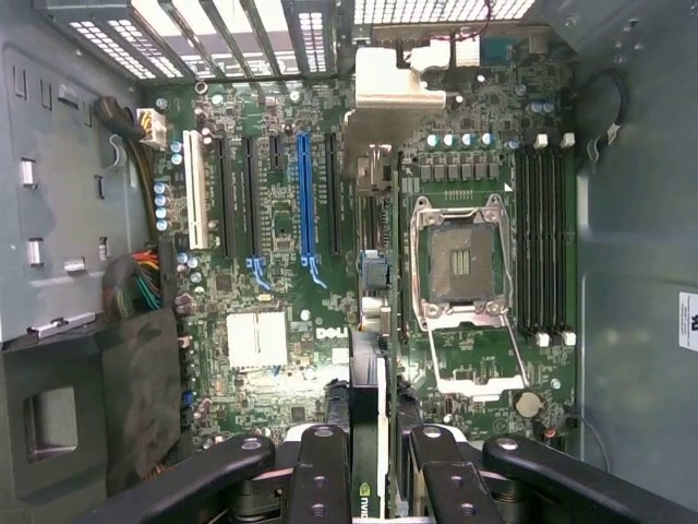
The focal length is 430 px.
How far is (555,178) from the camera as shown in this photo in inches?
12.79

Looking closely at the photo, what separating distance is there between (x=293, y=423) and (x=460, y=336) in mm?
147

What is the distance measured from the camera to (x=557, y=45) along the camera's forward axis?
30.9 cm

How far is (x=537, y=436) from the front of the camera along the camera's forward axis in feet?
1.108

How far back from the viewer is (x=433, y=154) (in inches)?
12.78

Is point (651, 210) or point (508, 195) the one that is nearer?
point (651, 210)

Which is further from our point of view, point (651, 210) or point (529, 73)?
point (529, 73)

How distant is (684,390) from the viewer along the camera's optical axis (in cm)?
22.6

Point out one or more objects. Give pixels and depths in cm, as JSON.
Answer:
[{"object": "processor socket", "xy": [465, 263], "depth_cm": 33.0}, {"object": "gpu", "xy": [372, 388], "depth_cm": 13.5}]

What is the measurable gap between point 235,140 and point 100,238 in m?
0.118

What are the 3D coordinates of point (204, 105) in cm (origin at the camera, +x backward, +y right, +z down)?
(-32.0, -10.8, -12.1)

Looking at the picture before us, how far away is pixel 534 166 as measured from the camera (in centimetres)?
32.3

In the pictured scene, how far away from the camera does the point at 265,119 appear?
1.056 ft

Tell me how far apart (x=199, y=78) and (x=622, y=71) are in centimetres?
28.7

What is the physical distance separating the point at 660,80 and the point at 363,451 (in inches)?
10.05

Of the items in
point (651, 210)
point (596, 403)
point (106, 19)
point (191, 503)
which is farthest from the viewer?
point (596, 403)

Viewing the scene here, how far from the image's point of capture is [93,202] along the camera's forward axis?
0.259 metres

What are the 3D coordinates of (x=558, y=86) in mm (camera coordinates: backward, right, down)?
(-322, 160, -137)
